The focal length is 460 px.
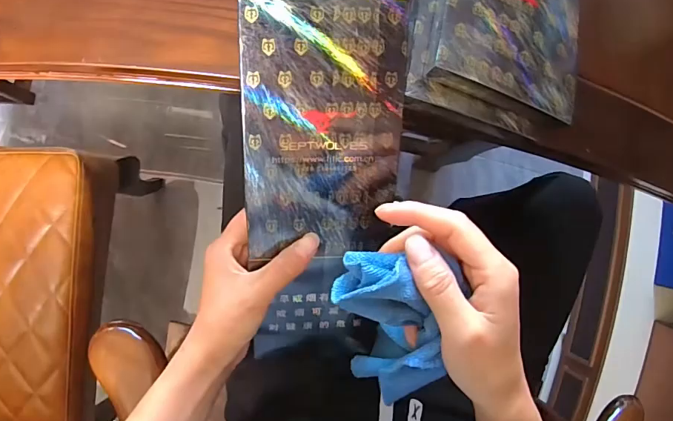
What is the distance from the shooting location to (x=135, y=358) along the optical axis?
1.120 ft

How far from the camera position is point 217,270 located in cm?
32.2

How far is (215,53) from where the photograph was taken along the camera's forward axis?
304 millimetres

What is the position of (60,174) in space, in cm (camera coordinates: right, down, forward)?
(-35.1, -5.2, 50.8)

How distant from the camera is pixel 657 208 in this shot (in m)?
0.94

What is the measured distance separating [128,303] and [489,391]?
91.3 centimetres

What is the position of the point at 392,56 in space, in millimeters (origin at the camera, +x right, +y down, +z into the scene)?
(37, -95, 271)

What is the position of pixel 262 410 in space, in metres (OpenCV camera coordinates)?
(-0.067, 0.195, 0.409)

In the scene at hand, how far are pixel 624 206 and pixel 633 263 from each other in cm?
13.8

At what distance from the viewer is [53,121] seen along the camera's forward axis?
958 millimetres

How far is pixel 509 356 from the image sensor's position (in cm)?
23.8

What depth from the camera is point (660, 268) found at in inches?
36.90

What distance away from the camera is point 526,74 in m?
0.27

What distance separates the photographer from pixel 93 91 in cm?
92.8
